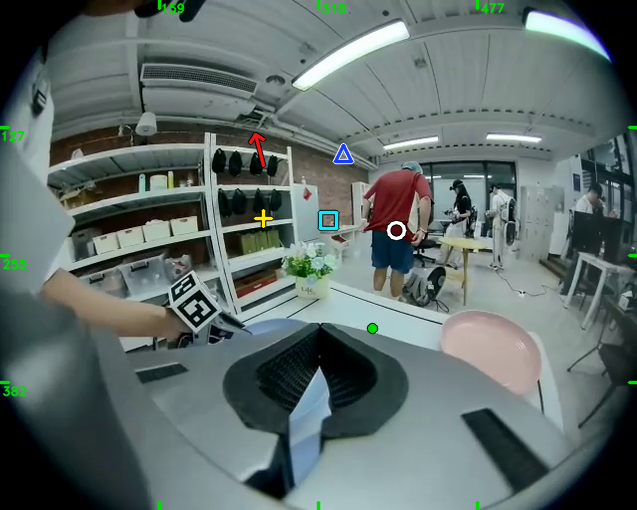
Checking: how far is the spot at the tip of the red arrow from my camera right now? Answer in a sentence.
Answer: Measured from the camera, the spot at the tip of the red arrow is 2.0 meters away.
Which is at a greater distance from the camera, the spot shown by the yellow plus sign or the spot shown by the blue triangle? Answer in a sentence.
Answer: Of the spot shown by the yellow plus sign and the spot shown by the blue triangle, the one with the larger depth is the spot shown by the blue triangle.
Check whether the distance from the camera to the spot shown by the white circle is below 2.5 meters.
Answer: yes
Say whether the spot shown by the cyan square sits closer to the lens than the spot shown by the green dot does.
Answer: no
